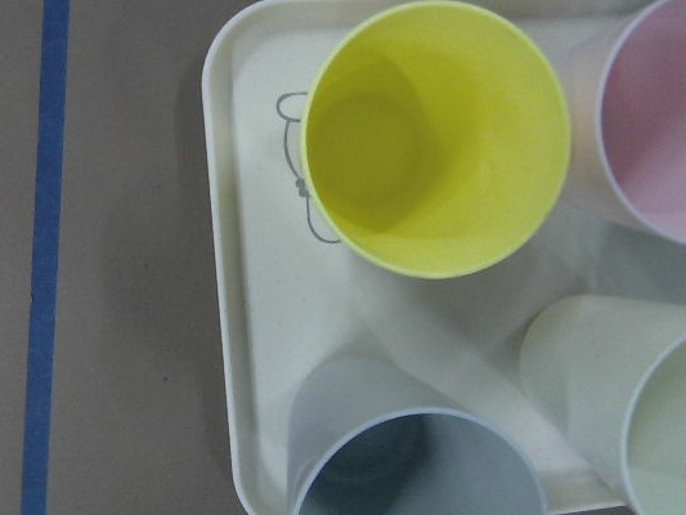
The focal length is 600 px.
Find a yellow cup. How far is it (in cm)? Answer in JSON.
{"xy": [434, 137], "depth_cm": 23.7}
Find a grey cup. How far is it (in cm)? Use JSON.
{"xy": [416, 462], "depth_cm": 24.4}
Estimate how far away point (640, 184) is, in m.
0.233
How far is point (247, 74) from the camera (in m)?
0.241
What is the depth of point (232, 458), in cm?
24.2
